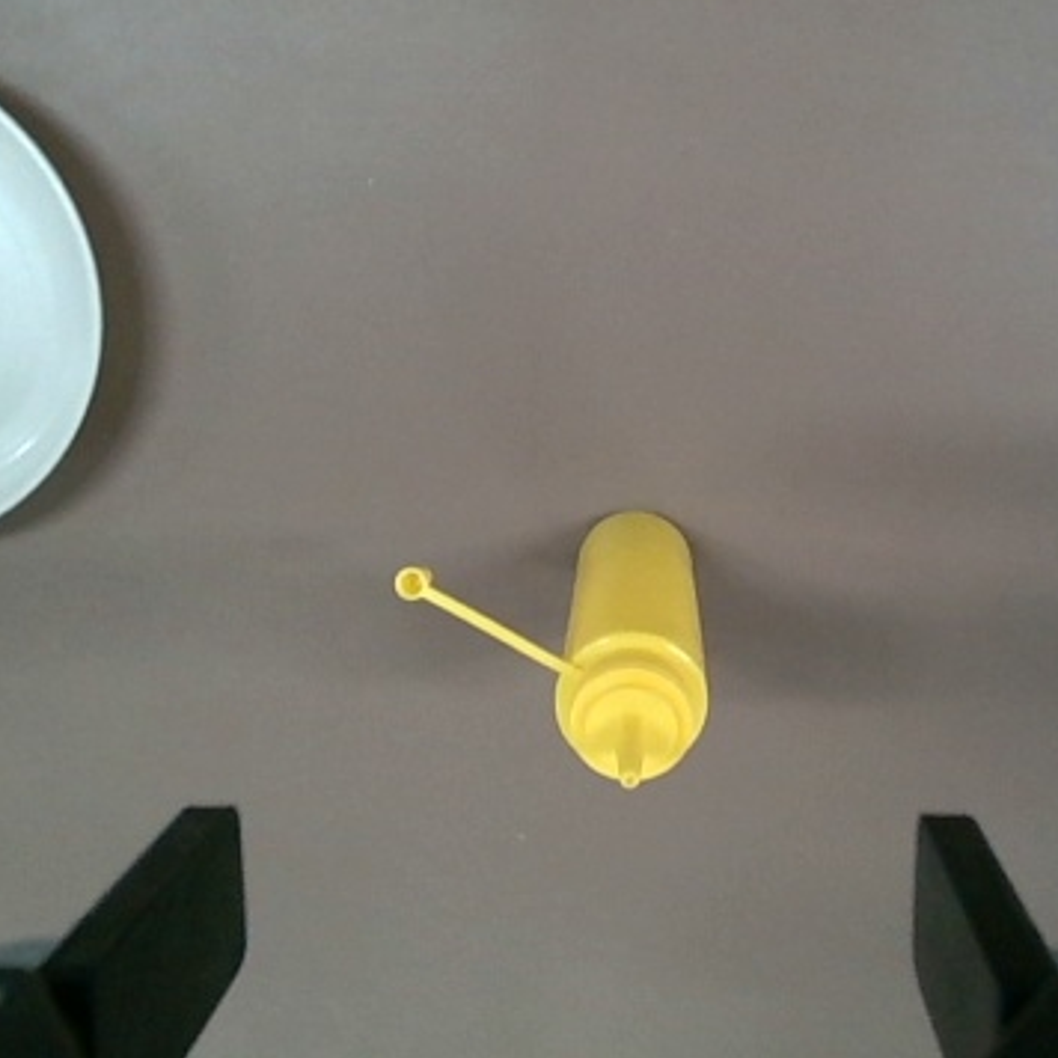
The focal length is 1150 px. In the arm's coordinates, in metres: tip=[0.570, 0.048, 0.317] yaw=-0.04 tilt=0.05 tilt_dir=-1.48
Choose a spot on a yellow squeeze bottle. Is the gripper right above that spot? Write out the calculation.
Yellow squeeze bottle: at (634, 685)
Spot straight below the gripper: (625, 434)
Gap right in the picture ≈ 0.004 m
Gap up in the picture ≈ -0.048 m
Picture right, in the arm's axes = (cos(yaw), sin(yaw)) = (cos(-0.04), sin(-0.04)) = (0.999, -0.040)
Picture up, in the arm's axes = (-sin(yaw), cos(yaw)) = (0.040, 0.999)
Move = gap right × picture right + gap up × picture up = 0.004 × (0.999, -0.040) + (-0.048) × (0.040, 0.999) = (0.002, -0.048) m
Goal = tip + move = (0.570, 0.048) + (0.002, -0.048) = (0.572, 0.000) m
Length of the move = √(0.002² + (-0.048)²) = 0.048 m
Lined up (within 0.02 m)? 0.048 ≥ 0.02, so no
